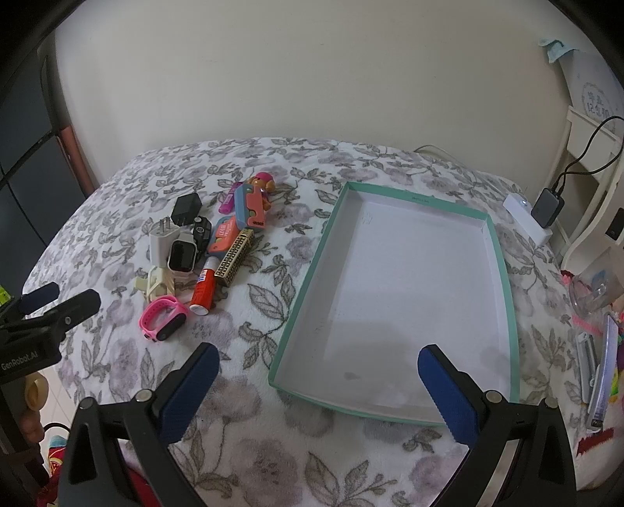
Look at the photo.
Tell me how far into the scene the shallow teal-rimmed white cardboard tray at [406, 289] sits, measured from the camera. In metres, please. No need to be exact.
0.25 meters
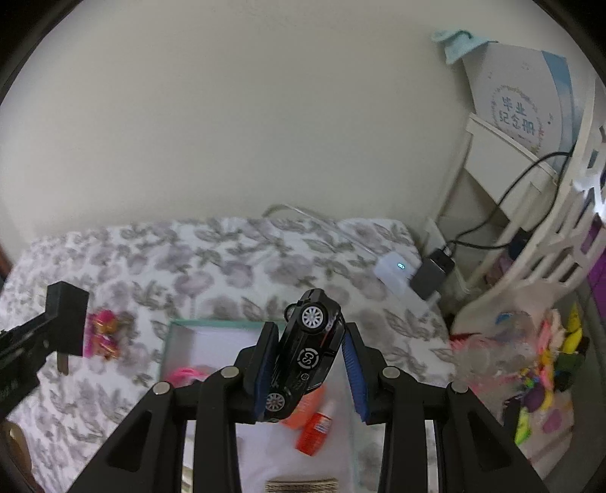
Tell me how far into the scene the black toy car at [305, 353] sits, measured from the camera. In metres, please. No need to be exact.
0.10 meters
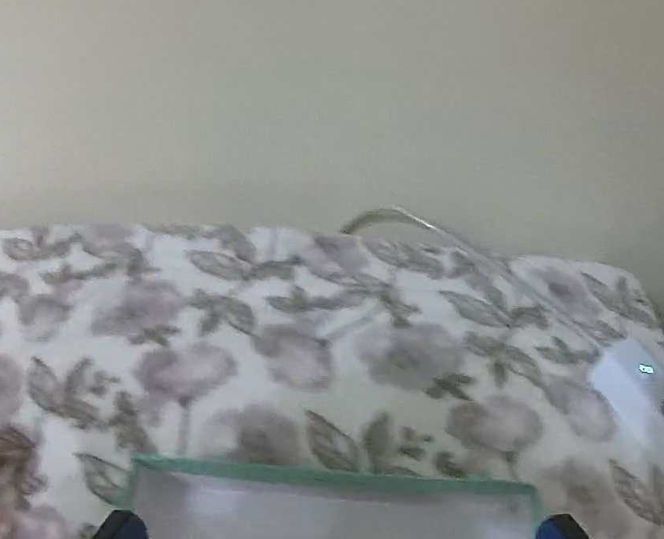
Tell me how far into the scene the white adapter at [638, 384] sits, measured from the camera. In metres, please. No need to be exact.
0.30 meters
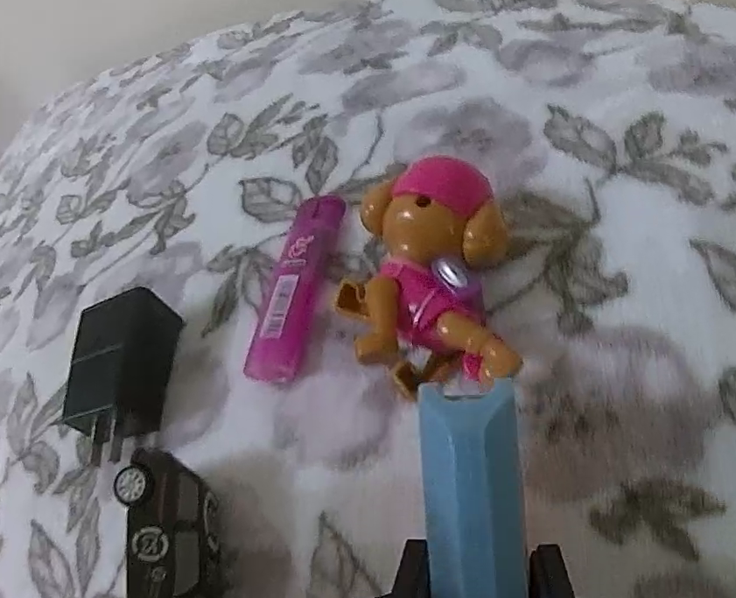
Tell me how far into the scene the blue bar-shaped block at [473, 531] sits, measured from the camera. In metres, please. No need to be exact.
0.09 meters
